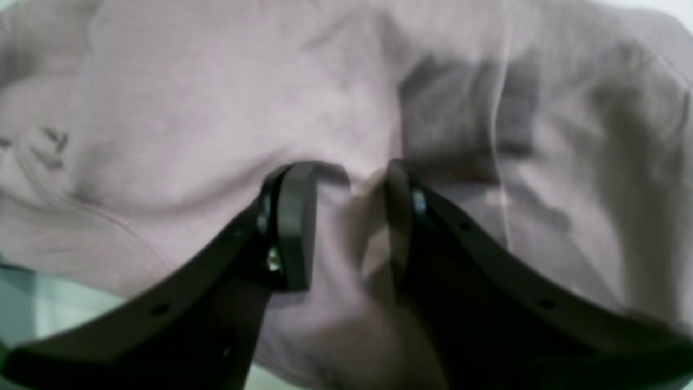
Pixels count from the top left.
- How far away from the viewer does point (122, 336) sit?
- 47 mm
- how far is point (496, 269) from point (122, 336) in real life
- 69 mm
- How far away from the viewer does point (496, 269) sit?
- 62 mm
